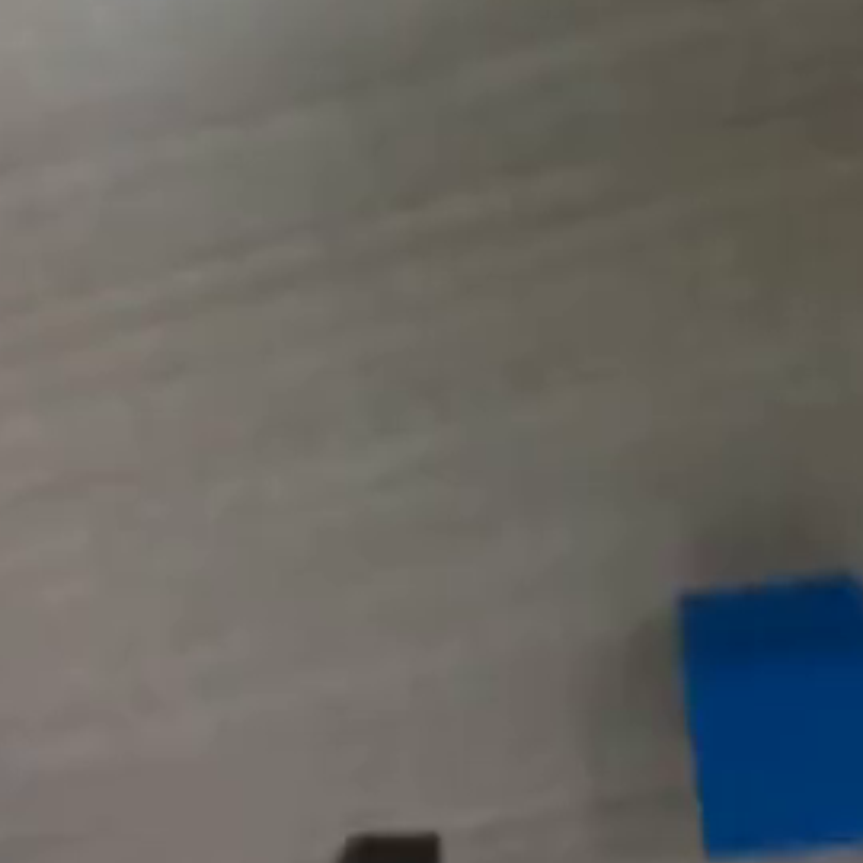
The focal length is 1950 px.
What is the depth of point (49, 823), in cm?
27.8
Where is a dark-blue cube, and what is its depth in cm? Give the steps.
Position in the image: (787, 717)
Opposite edges: (772, 582), (805, 848)
Apparent span = √((805 − 772)² + (848 − 582)²) = 268 px
Actual span ≈ 3.5 cm
Distance = focal length × actual span ÷ apparent span = 1950 × 3.5 ÷ 268 = 25.5 cm
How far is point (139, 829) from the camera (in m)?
0.278
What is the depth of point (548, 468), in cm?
26.6
